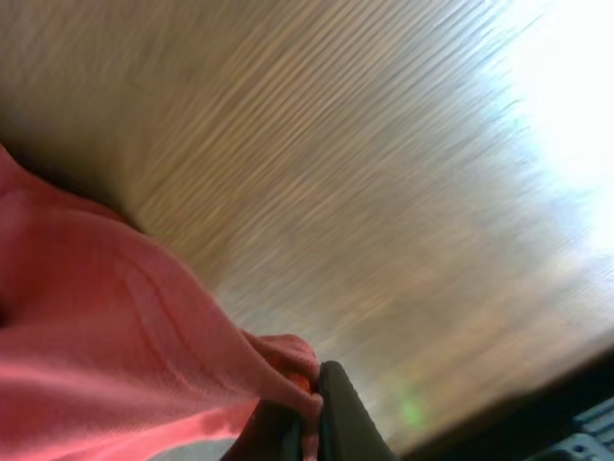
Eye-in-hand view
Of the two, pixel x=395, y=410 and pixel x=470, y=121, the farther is pixel x=395, y=410.
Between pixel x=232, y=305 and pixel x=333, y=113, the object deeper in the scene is pixel x=232, y=305.
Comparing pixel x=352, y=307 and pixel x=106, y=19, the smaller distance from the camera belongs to pixel x=106, y=19.
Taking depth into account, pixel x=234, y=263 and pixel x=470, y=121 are 10 centimeters apart.
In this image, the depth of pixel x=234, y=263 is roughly 17 centimeters.
